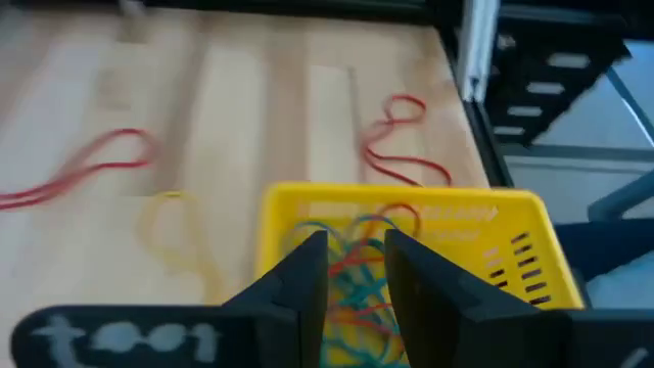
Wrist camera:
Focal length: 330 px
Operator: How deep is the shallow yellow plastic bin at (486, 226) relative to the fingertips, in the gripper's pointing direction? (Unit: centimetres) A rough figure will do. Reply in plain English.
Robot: The along-axis distance from the fingertips to the shallow yellow plastic bin works out to 8 cm.
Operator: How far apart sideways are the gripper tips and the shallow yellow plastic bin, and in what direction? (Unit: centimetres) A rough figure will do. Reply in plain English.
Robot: The horizontal offset in the image from the tool tip to the shallow yellow plastic bin is 8 cm right.
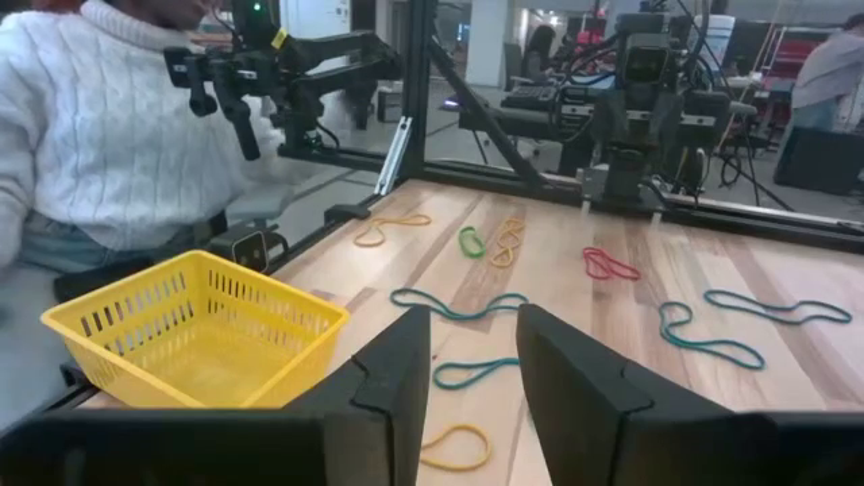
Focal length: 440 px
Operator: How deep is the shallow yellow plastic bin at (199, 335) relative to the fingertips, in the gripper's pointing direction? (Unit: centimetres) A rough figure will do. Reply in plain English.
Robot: The along-axis distance from the fingertips to the shallow yellow plastic bin works out to 19 cm.
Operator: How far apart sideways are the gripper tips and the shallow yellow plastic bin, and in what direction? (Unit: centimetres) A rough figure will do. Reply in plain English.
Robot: The horizontal offset in the image from the tool tip to the shallow yellow plastic bin is 19 cm left.
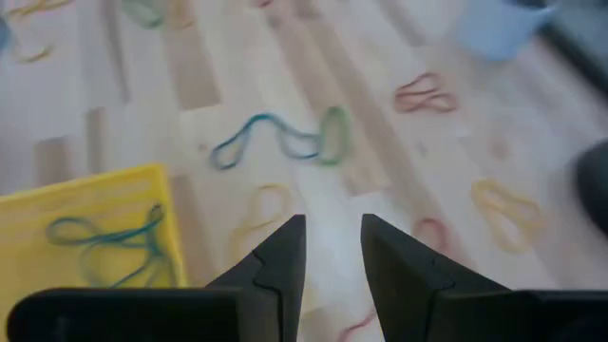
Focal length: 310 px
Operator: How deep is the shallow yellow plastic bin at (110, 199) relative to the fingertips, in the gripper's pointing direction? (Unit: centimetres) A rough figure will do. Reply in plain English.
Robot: The along-axis distance from the fingertips to the shallow yellow plastic bin works out to 12 cm.
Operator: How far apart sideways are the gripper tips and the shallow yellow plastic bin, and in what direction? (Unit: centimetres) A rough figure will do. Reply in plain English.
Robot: The horizontal offset in the image from the tool tip to the shallow yellow plastic bin is 16 cm left.
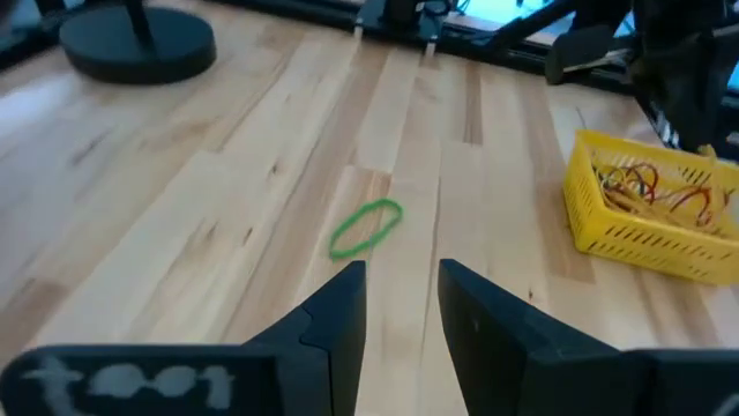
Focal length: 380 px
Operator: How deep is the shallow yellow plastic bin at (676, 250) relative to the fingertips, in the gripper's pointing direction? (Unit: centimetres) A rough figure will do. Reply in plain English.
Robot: The along-axis distance from the fingertips to the shallow yellow plastic bin works out to 16 cm.
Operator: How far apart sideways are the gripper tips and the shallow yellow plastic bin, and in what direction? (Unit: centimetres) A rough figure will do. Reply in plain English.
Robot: The horizontal offset in the image from the tool tip to the shallow yellow plastic bin is 22 cm right.
